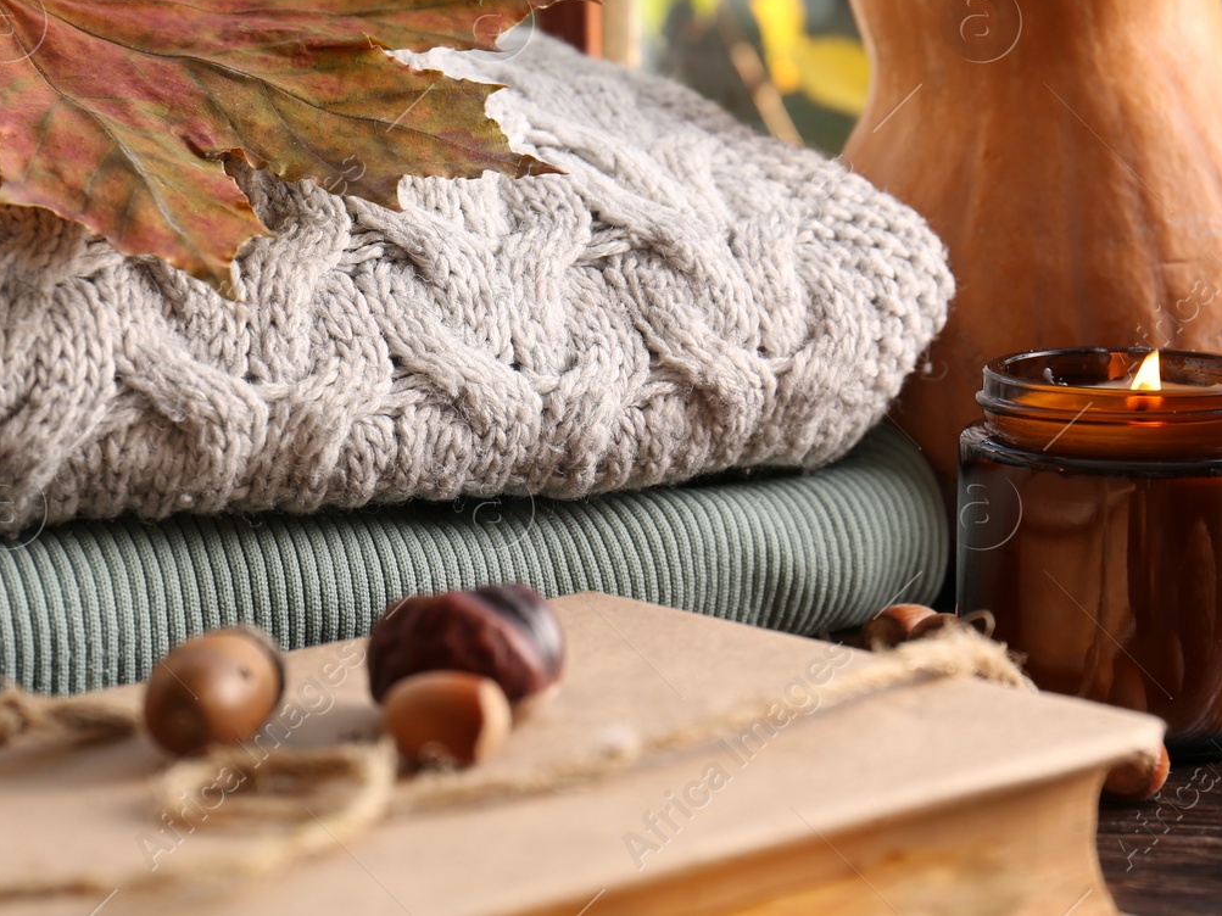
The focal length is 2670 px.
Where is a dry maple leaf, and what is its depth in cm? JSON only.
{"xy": [196, 63], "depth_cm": 52.1}
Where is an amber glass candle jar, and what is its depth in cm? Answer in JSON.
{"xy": [1143, 535], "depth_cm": 50.8}
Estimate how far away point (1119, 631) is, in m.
0.510
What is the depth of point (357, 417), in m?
0.502
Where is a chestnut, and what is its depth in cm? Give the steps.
Pixel: (470, 640)
Edge pixels: (367, 643), (562, 638)
Size in the image = sqrt((562 - 367)^2 + (643 - 638)^2) = 195 px
Real size ≈ 3.2 cm
Depth = focal length * real size / size in the image = 2670 * 3.2 / 195 = 43.8 cm
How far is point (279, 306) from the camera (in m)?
0.502
